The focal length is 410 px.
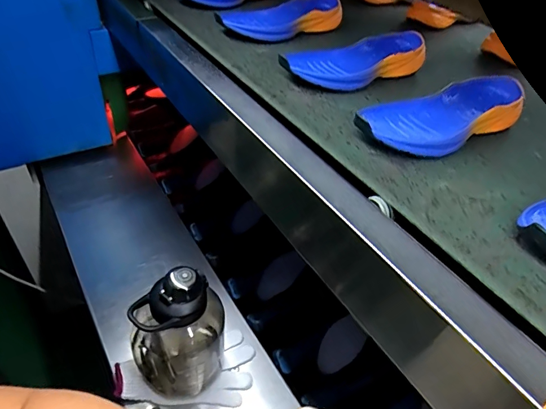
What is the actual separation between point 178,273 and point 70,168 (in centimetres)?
66.4

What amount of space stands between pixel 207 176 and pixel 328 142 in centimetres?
70.2

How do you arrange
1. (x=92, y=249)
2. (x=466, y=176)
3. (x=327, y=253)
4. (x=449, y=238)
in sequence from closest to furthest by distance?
(x=449, y=238) < (x=466, y=176) < (x=327, y=253) < (x=92, y=249)

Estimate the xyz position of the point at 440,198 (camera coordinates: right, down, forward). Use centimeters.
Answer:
(16.9, -0.7, 41.0)

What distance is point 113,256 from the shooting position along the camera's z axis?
863 mm

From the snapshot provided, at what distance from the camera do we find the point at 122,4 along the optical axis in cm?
81.9

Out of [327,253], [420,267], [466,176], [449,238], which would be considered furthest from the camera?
[327,253]

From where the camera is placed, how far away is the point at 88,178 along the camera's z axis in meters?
1.035

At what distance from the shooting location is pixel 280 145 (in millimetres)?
454

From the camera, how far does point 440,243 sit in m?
0.360

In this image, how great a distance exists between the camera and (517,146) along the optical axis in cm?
50.3

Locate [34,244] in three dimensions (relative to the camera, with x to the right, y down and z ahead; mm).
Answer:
(-695, 116, 1187)

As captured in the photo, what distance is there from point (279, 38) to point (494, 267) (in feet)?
1.760

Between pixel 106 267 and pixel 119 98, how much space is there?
1.815 feet

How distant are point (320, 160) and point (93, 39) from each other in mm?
717

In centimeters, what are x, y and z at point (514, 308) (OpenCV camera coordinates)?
(18.8, 8.1, 31.7)

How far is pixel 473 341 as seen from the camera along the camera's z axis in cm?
28.3

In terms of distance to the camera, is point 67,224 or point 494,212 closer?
point 494,212

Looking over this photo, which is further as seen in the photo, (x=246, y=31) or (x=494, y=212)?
(x=246, y=31)

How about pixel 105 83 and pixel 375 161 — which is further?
pixel 105 83

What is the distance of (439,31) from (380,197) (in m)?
0.616

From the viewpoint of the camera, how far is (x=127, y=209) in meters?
0.979

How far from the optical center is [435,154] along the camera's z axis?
0.459m
